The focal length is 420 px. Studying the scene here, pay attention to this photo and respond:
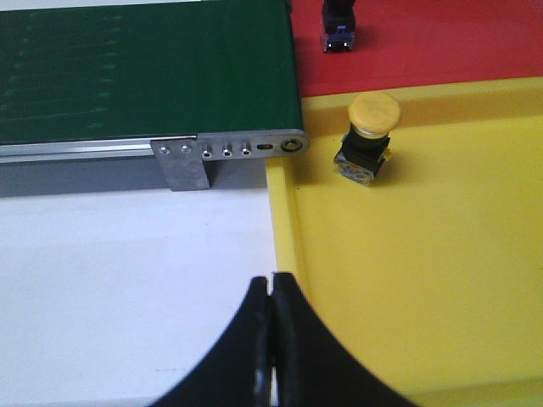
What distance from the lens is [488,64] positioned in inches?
16.71

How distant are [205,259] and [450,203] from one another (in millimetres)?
202

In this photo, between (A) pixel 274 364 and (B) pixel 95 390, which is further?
(B) pixel 95 390

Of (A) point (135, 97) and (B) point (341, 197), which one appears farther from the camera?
(B) point (341, 197)

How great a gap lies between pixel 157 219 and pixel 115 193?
46mm

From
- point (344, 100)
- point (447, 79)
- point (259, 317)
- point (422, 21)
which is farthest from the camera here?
point (422, 21)

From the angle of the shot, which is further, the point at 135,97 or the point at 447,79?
the point at 447,79

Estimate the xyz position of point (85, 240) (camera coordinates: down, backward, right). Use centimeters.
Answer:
(3.7, -33.6, -14.7)

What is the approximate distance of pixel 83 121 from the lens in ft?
1.005

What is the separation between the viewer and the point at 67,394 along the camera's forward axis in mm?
280

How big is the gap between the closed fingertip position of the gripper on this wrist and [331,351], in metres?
0.042

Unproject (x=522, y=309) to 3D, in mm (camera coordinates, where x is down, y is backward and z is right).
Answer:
(82, -298, 179)

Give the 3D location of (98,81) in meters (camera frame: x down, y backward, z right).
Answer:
(-0.087, -0.326, -0.132)

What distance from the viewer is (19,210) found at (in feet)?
1.151

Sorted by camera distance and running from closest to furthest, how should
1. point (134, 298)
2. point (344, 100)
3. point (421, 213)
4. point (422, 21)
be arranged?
point (134, 298) < point (421, 213) < point (344, 100) < point (422, 21)

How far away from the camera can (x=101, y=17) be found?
14.31 inches

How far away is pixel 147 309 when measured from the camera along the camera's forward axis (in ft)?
1.006

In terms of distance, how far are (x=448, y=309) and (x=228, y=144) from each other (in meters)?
0.196

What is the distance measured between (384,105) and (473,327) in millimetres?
167

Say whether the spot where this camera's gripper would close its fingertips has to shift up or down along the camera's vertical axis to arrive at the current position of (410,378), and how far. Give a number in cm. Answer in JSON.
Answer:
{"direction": "down", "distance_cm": 9.0}

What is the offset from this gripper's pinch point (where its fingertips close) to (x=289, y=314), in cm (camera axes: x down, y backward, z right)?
(-0.6, 2.7, 0.1)

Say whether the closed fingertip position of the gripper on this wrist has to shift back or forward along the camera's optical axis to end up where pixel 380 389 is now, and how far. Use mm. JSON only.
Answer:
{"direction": "back", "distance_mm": 53}

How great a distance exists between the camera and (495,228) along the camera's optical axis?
1.083ft

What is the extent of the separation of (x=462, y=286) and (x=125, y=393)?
24.7cm

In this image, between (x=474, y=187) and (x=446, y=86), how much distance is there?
0.093 meters

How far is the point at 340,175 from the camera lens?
360 millimetres

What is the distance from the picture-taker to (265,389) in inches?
2.57
